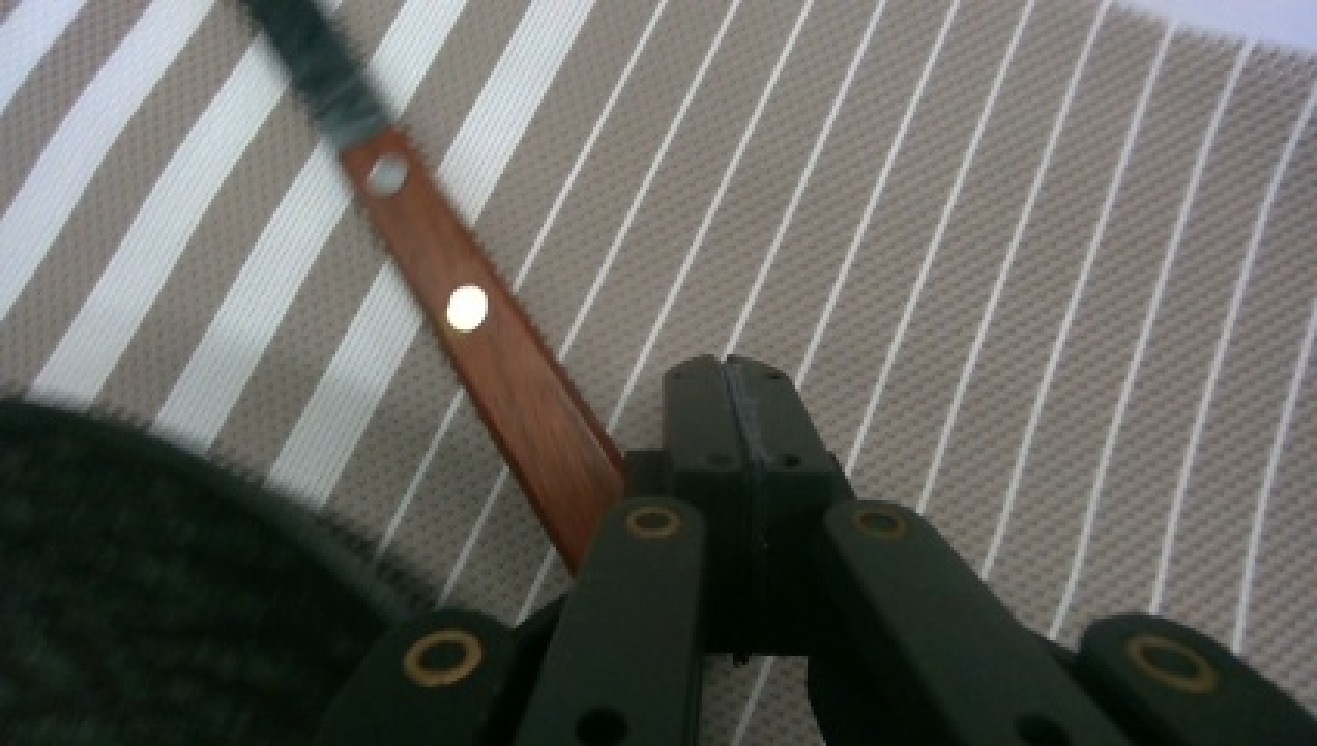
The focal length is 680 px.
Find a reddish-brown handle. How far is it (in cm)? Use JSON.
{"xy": [560, 452], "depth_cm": 10.7}
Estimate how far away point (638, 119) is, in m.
0.126
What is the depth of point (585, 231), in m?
0.121
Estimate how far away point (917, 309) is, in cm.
11.7
